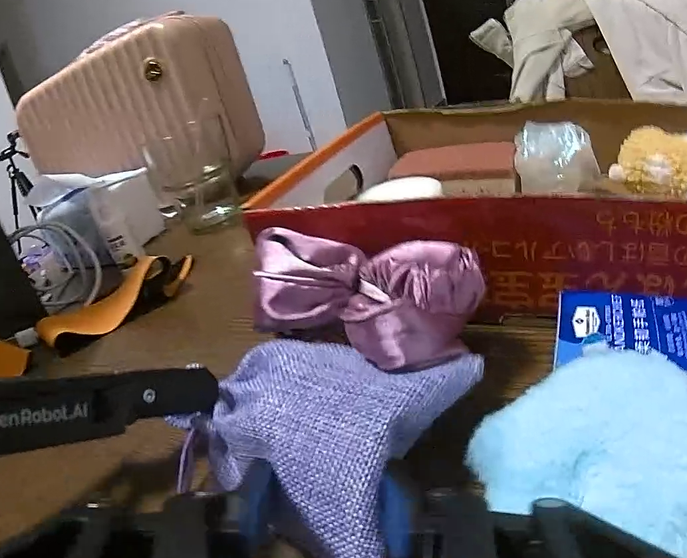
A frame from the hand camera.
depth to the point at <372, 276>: 0.20 metres
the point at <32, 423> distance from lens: 0.10 metres
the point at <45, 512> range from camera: 0.19 metres
